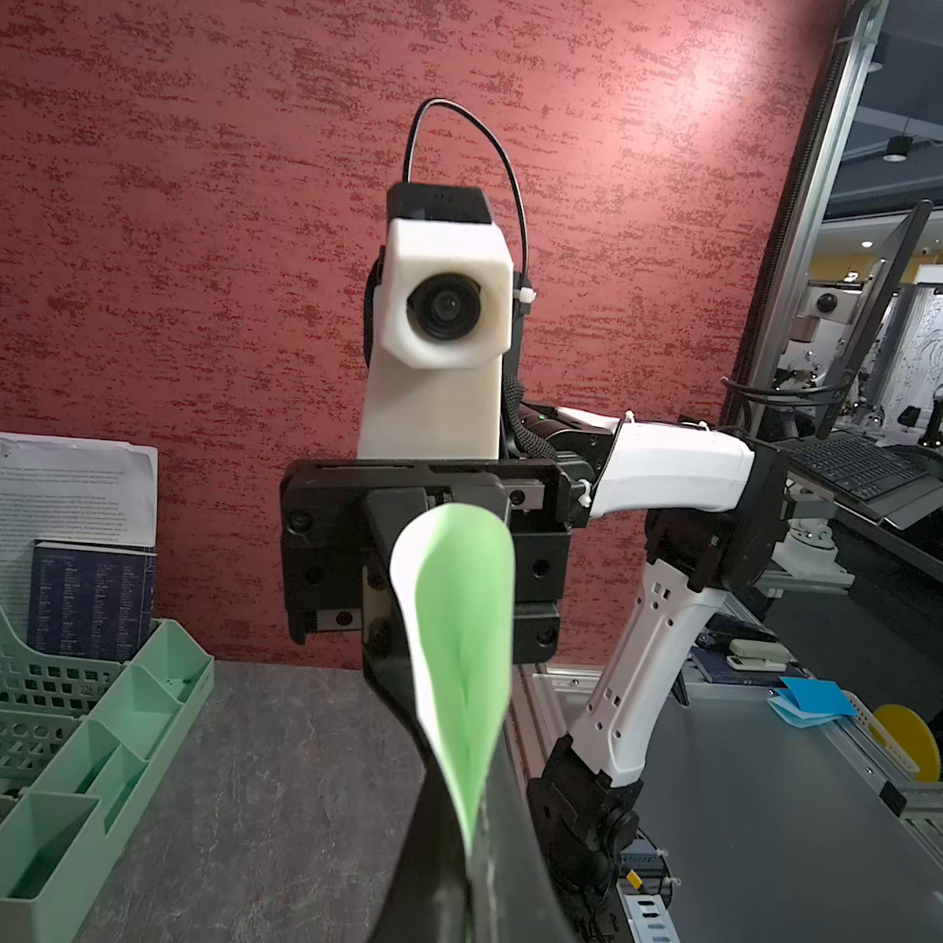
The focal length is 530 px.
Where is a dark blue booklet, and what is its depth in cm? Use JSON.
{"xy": [89, 581], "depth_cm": 63.1}
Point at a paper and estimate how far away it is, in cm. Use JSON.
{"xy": [26, 489], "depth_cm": 61.7}
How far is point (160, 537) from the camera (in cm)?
73.0
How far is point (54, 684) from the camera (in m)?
0.62
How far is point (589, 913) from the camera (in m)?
0.51
